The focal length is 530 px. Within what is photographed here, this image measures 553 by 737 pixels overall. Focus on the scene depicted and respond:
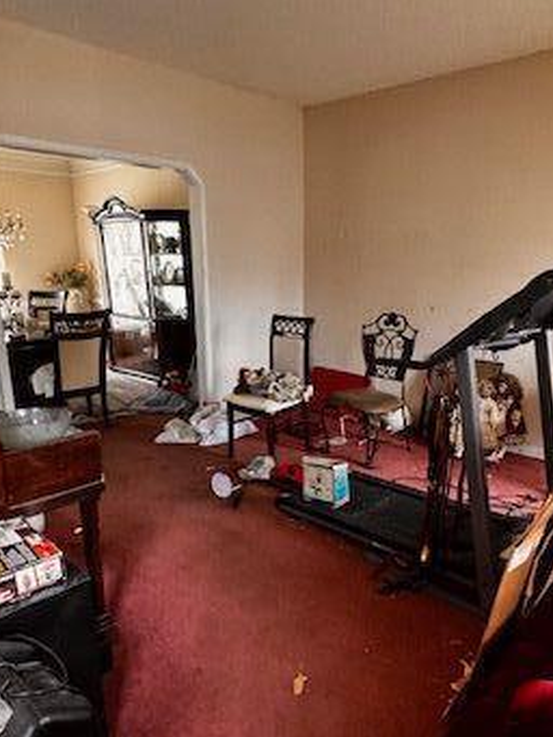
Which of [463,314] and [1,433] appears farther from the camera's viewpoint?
[463,314]

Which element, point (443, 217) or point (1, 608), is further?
point (443, 217)

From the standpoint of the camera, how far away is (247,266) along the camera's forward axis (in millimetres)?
4882

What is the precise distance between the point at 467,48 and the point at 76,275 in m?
5.70

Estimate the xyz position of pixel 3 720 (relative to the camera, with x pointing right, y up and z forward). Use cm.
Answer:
(-52, -68, 101)

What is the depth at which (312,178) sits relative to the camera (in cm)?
519

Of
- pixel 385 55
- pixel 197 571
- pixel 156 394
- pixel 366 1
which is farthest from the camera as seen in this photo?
pixel 156 394

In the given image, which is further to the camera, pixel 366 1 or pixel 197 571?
pixel 366 1

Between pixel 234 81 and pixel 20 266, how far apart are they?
4.31 meters

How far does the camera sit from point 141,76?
404cm

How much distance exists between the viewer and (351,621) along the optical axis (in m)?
2.11

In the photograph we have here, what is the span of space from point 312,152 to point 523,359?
277cm

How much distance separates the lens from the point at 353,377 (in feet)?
14.5

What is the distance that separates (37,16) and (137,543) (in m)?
3.07

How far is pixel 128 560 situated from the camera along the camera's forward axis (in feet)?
8.60

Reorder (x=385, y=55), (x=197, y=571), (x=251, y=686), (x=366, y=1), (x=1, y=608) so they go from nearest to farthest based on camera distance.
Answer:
(x=1, y=608) < (x=251, y=686) < (x=197, y=571) < (x=366, y=1) < (x=385, y=55)

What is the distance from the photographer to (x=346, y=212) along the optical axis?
4.96 m

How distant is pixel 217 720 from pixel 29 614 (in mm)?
731

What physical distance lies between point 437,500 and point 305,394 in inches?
64.8

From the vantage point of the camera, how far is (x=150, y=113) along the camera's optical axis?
411cm

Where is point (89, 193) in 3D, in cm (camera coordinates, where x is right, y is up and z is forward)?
(-245, 228, 750)

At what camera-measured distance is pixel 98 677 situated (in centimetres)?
148

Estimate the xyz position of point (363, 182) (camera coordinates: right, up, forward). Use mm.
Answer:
(794, 1608, 4798)
